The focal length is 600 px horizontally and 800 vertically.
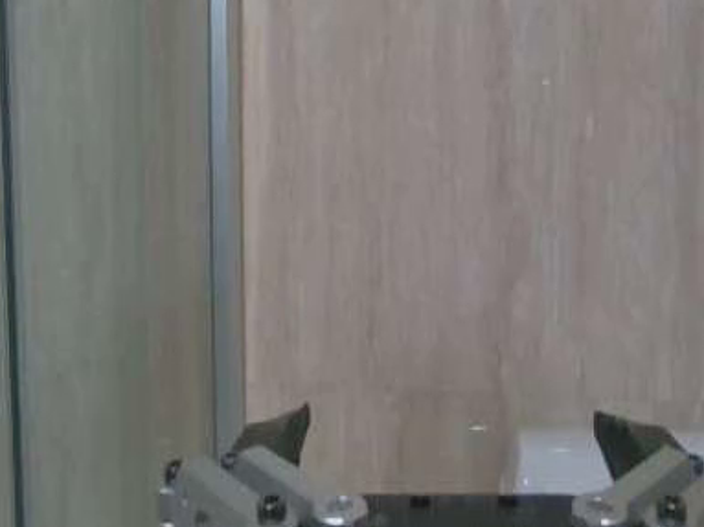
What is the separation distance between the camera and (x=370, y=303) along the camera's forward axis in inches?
32.37

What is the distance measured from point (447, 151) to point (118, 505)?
1.657 feet

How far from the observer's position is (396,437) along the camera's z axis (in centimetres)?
82.0

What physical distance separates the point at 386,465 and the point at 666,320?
406 mm

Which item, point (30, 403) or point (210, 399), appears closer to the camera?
point (30, 403)

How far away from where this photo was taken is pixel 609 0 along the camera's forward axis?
0.748 m

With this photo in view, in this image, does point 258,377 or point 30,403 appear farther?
point 258,377

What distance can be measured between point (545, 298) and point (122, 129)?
0.531 metres

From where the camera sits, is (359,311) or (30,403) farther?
(359,311)

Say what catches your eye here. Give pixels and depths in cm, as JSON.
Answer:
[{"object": "tiled wall", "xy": [572, 156], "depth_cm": 76.8}]

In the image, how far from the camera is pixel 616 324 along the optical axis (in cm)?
76.7

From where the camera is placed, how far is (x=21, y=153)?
19.84 inches

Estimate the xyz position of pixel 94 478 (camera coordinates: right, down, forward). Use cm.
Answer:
(-26.2, 16.6, 66.1)

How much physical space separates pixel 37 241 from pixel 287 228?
350mm

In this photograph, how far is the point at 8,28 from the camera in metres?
0.475

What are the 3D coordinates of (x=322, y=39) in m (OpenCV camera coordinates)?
(-0.039, -0.229, 0.820)

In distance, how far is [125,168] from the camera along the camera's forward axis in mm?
671

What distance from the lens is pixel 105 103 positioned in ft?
2.048
